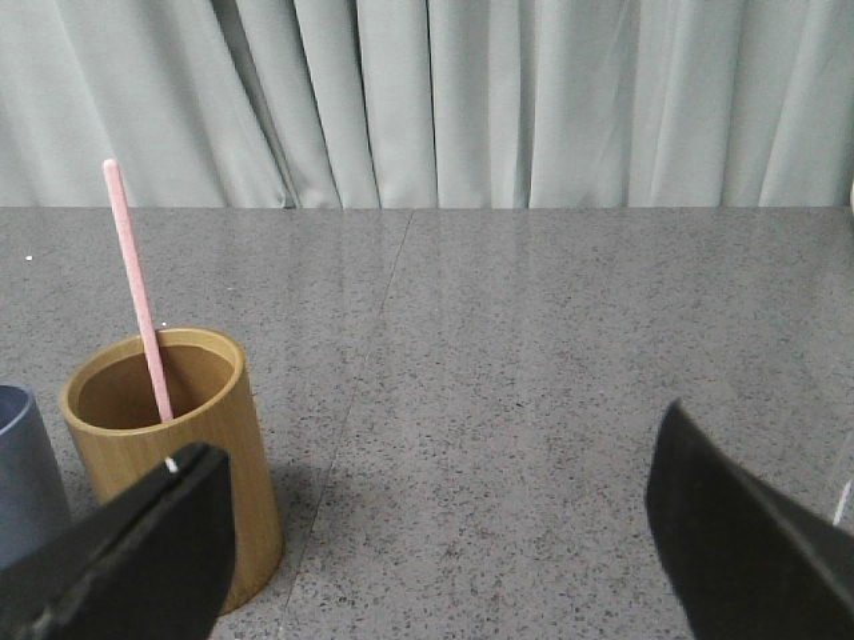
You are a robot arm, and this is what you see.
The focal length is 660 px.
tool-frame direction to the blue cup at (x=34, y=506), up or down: down
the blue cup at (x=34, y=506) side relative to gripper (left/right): left
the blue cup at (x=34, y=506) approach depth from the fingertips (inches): 6.6
